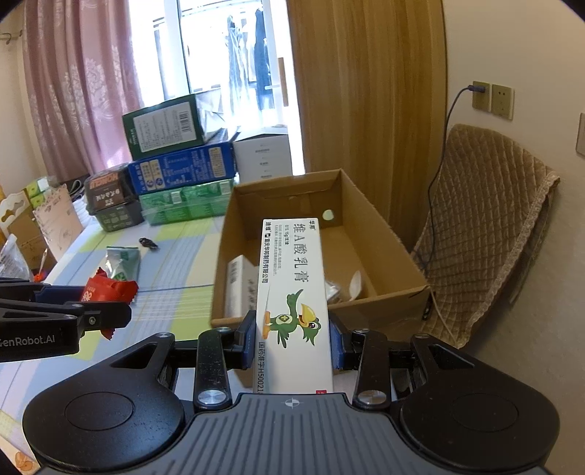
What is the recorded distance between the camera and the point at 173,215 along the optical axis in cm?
66.5

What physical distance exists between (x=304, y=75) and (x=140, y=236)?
63.2cm

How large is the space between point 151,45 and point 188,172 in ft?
4.615

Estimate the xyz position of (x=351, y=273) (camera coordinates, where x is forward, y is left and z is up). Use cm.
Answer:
(46.2, -10.1, -3.2)

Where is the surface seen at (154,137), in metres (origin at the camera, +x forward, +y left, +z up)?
(0.547, 0.325, 0.275)

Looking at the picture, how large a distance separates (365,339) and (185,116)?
0.609 m

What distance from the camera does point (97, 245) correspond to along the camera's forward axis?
64.0cm

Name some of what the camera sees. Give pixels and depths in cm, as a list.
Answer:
- long white ointment box (292,277): 14.4 cm
- red packet (105,291): 16.5 cm

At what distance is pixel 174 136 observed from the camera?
0.551m

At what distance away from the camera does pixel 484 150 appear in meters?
0.544

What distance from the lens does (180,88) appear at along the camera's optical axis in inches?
56.05

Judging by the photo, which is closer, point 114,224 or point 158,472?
point 158,472

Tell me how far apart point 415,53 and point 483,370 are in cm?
90.8

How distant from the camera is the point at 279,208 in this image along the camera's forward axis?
0.533m

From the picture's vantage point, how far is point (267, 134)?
0.590m

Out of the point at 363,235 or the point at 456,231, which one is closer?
the point at 363,235

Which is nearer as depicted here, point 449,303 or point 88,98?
point 449,303

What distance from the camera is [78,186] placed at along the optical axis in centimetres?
128.8
